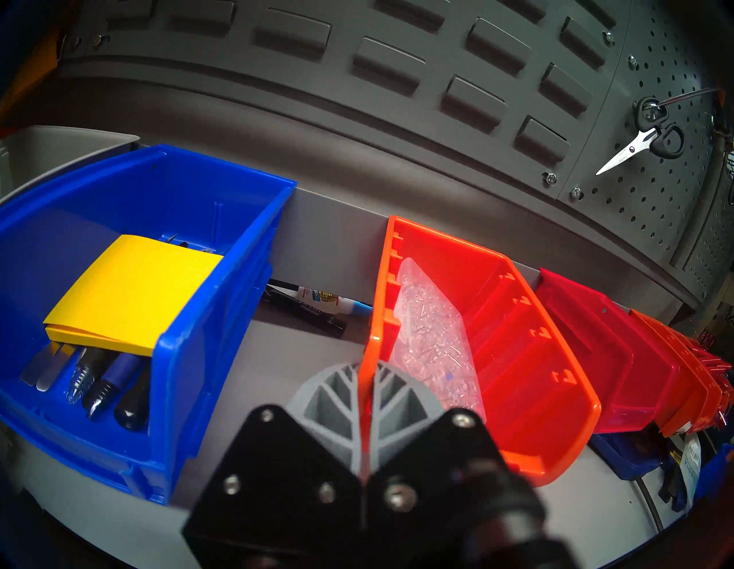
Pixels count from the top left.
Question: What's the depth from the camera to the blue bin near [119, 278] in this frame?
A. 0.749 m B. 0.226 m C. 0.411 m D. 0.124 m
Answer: D

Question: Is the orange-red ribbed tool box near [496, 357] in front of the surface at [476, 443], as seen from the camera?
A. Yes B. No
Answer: B

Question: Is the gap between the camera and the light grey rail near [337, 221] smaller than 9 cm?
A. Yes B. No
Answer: B

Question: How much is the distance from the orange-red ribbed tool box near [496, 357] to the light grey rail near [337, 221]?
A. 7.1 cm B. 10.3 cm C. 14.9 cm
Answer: C

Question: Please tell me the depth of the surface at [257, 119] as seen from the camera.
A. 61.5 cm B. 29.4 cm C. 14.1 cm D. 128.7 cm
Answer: B

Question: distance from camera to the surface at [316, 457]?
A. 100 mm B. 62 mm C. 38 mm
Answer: B

